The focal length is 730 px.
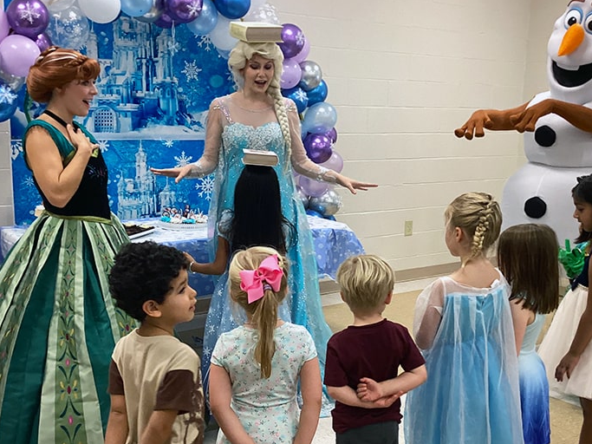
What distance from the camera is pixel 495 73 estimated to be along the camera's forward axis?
6.25 meters

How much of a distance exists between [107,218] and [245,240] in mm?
565

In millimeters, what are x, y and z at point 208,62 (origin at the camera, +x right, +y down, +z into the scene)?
(-517, -943, 4301)

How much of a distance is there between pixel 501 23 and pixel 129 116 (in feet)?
11.7

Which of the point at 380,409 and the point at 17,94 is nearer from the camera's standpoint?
the point at 380,409

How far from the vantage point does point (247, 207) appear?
2.84 metres

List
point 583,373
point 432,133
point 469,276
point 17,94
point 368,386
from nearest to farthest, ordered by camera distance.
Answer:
point 368,386 → point 469,276 → point 583,373 → point 17,94 → point 432,133

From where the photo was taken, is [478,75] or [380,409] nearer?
[380,409]

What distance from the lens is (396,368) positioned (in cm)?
188

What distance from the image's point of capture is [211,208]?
10.1 feet

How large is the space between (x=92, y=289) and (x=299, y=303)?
3.21ft

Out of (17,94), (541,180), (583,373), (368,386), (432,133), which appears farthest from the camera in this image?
(432,133)

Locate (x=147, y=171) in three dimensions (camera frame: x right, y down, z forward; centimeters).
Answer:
(-85, -29, 416)

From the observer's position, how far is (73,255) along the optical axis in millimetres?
2475

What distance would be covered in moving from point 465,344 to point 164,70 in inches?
105

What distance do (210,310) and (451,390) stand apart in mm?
1218

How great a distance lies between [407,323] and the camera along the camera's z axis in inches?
181

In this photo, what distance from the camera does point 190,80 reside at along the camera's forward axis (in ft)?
14.0

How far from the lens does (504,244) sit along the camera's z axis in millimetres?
2266

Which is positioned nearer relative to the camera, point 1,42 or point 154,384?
point 154,384

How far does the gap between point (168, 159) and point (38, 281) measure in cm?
189

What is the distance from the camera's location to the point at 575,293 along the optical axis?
334cm

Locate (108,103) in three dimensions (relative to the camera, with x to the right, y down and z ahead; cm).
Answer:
(-103, -65, 400)
